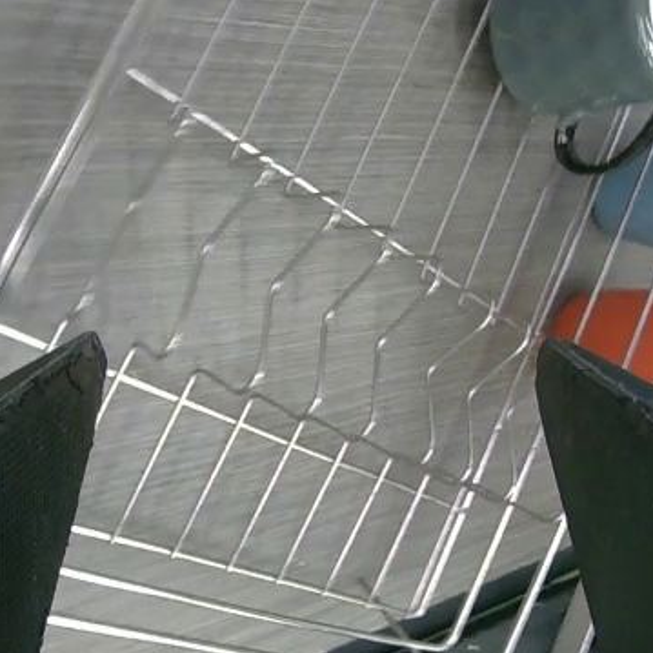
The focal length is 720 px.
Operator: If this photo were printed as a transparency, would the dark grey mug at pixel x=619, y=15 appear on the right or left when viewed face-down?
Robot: Left.
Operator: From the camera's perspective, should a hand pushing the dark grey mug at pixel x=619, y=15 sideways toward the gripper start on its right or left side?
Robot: Right.
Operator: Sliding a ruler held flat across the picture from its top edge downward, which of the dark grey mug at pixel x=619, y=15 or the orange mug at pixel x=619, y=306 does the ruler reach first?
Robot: The dark grey mug.
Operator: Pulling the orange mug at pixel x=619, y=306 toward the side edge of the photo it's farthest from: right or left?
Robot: Left.
